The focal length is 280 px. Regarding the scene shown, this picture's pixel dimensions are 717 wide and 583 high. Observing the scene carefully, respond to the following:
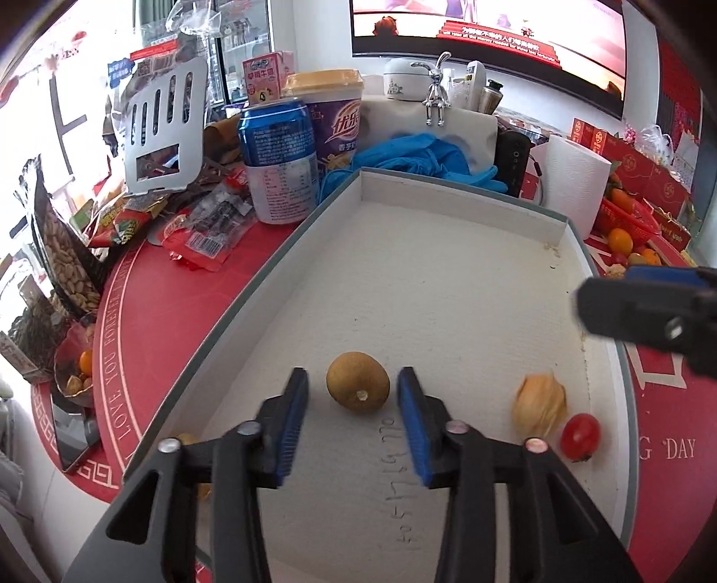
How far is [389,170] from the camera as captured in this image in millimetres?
246

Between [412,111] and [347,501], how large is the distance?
1.063 feet

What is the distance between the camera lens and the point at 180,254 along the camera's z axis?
20.1cm

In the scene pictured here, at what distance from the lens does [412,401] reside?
0.311 ft

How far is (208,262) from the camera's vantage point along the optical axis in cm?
20.6

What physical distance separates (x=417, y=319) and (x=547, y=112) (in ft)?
6.706

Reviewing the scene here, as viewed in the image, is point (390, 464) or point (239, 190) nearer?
point (390, 464)

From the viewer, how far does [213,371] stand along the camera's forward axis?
119 mm

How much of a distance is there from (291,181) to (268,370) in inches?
6.03

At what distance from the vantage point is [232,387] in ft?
0.433

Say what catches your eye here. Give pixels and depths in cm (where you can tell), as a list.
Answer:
- kiwi [357, 381]: 10.9 cm
- cherry tomato [579, 436]
- white tray [448, 189]: 22.3 cm
- husked fruit [539, 405]: 9.9 cm

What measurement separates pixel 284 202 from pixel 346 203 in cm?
5.3

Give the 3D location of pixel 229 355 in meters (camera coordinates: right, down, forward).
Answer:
(-0.062, 0.025, 0.129)

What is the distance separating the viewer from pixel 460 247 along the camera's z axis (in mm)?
206

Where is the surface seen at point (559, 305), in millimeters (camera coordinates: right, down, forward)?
(152, 0, 162)

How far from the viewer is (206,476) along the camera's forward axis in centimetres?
6.1

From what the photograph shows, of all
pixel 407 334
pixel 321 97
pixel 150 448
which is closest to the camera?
pixel 150 448

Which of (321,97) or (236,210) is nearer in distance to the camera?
(321,97)
